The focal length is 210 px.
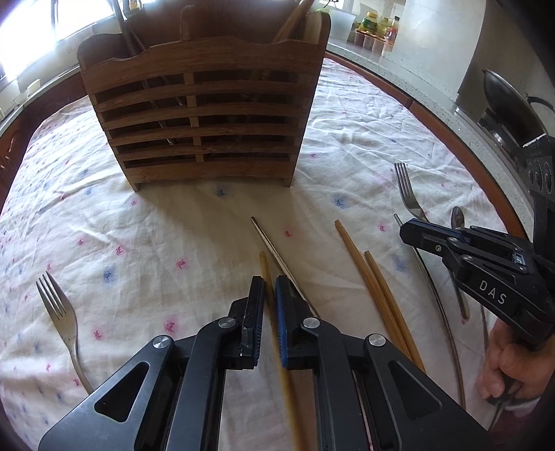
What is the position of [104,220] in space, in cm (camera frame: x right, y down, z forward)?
(-13.5, -0.6, 14.1)

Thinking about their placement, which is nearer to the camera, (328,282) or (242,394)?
(242,394)

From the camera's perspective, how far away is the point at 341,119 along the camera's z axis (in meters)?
0.26

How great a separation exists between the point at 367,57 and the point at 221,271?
0.74 metres

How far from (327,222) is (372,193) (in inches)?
2.52

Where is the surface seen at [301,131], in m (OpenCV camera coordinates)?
(0.024, -0.065, 0.134)

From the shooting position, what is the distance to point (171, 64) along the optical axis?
8.2cm

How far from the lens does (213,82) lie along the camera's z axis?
3.85 inches

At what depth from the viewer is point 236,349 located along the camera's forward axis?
68 mm

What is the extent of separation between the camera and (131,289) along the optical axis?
0.385 feet

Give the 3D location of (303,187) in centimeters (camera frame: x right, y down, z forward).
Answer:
(3.1, -3.4, 17.8)

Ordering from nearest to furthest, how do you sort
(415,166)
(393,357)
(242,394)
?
(393,357), (242,394), (415,166)

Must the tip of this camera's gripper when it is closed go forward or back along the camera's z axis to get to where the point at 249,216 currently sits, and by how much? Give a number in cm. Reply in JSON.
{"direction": "forward", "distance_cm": 2.7}

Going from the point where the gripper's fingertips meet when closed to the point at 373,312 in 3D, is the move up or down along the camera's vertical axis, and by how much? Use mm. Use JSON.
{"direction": "down", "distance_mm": 23}

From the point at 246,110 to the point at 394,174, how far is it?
0.588 ft

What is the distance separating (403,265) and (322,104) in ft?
0.83

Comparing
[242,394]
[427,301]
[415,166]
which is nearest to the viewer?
[242,394]

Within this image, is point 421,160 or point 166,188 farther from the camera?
point 421,160

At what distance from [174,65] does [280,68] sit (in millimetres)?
59

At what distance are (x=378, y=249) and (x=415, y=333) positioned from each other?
0.07m

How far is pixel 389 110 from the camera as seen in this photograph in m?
0.31

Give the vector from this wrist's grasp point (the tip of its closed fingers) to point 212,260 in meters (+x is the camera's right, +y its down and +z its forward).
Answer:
(-0.035, -0.014, 0.006)

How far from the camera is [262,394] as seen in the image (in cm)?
9.4

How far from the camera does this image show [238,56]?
0.09 m

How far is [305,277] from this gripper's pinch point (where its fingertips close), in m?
0.03

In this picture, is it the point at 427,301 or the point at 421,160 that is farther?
the point at 421,160

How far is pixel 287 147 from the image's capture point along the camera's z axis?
144 mm
